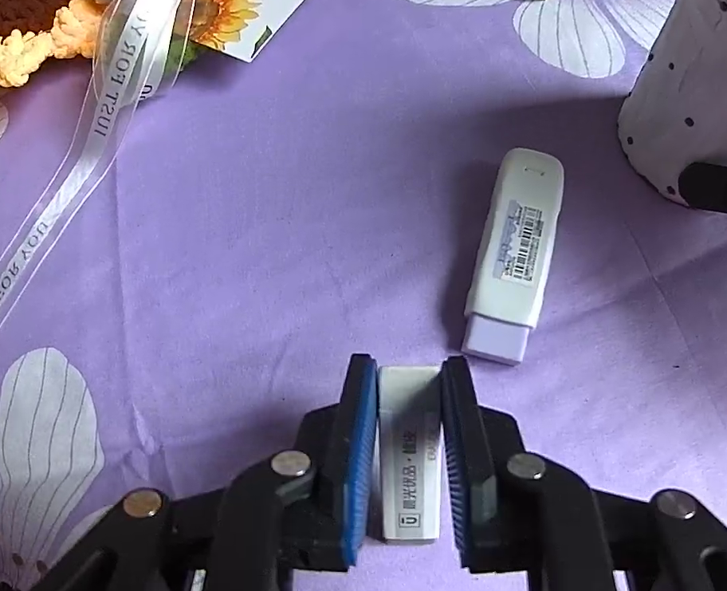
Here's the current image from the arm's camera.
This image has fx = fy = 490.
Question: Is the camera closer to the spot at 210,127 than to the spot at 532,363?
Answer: No.

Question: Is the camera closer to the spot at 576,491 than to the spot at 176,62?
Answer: Yes.

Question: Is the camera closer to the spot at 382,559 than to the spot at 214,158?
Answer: Yes.

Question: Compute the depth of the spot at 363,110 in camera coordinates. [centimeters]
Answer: Looks like 20.2 cm.

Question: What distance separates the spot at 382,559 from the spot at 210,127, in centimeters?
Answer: It comes to 18.6 cm.

